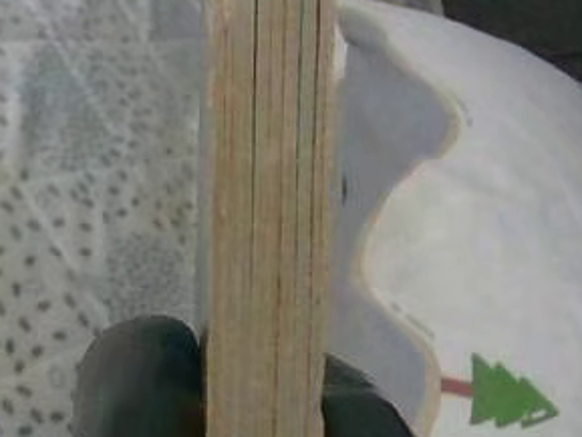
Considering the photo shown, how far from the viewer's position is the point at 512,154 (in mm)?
576

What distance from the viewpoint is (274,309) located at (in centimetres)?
6.6

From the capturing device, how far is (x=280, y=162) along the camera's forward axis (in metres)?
0.070

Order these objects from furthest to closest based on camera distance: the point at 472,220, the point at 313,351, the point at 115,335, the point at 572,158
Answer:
the point at 572,158, the point at 472,220, the point at 115,335, the point at 313,351

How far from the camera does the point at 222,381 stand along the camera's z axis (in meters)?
0.062

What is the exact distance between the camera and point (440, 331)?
47.1 centimetres

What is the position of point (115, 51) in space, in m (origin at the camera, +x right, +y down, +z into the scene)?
(-0.125, -0.119, 0.595)

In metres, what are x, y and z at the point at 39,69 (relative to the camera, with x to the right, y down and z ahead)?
(-0.160, -0.095, 0.524)

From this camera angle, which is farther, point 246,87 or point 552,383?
point 552,383

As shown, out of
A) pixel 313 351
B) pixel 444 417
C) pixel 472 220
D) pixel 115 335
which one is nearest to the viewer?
pixel 313 351

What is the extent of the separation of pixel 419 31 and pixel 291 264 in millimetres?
649

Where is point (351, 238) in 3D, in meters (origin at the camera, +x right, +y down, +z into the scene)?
(0.038, 0.014, 0.544)

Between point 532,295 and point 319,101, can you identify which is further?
point 532,295

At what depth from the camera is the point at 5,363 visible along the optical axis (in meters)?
0.381

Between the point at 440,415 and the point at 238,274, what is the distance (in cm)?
39.2

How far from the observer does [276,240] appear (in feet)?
0.223

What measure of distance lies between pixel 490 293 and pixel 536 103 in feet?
0.673

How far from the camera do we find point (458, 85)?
2.048 ft

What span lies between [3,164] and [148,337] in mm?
399

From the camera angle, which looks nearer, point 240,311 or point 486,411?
point 240,311

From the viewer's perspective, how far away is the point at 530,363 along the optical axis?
46.1 cm
